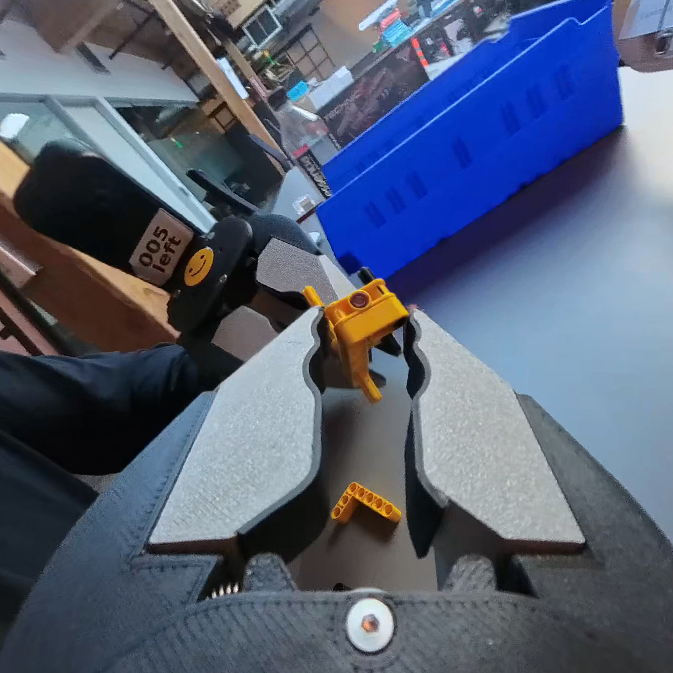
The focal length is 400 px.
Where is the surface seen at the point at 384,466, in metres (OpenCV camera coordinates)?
(0.031, 0.080, 0.238)

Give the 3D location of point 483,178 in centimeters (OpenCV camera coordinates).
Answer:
(13.8, -14.5, 36.5)

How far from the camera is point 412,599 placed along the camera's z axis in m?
0.050

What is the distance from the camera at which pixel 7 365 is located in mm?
400

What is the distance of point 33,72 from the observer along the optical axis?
12.905 ft

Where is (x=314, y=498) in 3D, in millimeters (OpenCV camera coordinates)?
(-3, 29, 71)

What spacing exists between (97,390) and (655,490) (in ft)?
1.481

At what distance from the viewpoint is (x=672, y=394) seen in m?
0.160

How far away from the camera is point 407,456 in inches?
9.30

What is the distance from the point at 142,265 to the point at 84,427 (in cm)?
25.5

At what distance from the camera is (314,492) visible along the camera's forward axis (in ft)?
0.234

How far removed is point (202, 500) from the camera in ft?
0.231

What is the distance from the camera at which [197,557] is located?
0.062 metres

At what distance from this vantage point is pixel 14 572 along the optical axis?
0.980 feet
